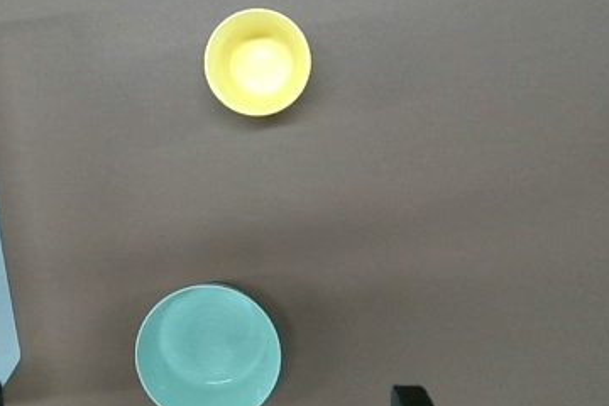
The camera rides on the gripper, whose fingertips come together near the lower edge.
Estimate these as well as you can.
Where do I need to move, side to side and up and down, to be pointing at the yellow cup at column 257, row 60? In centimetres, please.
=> 2.2 right, 10.0 up
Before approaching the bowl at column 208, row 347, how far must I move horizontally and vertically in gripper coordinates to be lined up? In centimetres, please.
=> 2.0 left, 15.0 down
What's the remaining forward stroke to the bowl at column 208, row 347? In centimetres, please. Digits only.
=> 40.2
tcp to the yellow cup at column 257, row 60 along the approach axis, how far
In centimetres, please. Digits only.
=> 37.4
